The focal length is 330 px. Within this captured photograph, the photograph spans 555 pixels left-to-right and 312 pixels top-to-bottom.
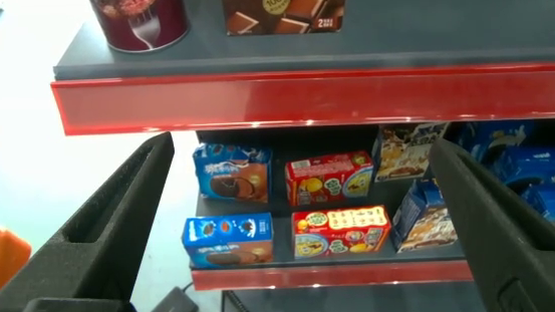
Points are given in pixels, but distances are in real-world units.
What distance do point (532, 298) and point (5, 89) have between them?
220.3 centimetres

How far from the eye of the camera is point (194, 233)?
19.80 inches

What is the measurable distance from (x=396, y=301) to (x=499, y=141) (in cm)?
51.1

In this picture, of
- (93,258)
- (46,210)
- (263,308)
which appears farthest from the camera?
(46,210)

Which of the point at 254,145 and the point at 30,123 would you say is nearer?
the point at 254,145

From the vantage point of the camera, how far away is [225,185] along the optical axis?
2.014 feet

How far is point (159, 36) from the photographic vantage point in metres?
0.249

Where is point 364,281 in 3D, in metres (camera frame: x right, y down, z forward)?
(0.153, 0.218, 0.567)

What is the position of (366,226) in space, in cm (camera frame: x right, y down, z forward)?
(13.8, 10.8, 50.5)

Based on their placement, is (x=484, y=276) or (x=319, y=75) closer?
(x=484, y=276)

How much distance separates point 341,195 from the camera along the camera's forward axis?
618 mm

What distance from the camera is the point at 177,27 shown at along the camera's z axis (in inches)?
10.10

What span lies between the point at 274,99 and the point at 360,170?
1.209ft

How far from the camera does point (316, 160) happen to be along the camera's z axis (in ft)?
1.933

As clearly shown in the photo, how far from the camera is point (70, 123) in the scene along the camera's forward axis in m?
0.248

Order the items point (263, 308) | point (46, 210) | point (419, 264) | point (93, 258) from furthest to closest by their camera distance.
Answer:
point (46, 210) > point (263, 308) > point (419, 264) > point (93, 258)

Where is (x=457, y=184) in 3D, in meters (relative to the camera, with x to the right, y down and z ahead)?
(0.060, 0.009, 0.109)

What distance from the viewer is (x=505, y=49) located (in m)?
0.242

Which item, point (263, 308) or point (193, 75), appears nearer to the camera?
point (193, 75)

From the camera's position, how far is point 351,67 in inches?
9.64

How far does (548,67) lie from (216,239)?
432 millimetres

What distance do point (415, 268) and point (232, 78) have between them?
0.486 metres

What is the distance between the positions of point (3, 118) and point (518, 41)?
6.546 ft
